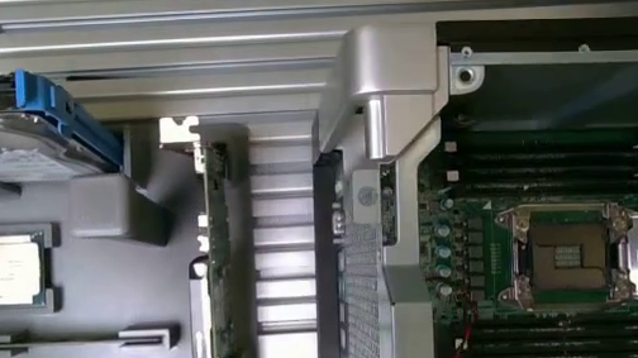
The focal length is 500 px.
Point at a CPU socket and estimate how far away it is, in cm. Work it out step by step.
Pixel: (576, 251)
Opposite edges: (570, 203), (574, 307)
Span in pixels = sqrt((574 - 570)**2 + (307 - 203)**2) = 104 px
Physical span ~ 7.5 cm
Distance = focal length * physical span / span in pixels = 500 * 7.5 / 104 = 36.1 cm
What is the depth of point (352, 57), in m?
0.21
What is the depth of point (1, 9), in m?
0.38
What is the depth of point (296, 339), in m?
0.37
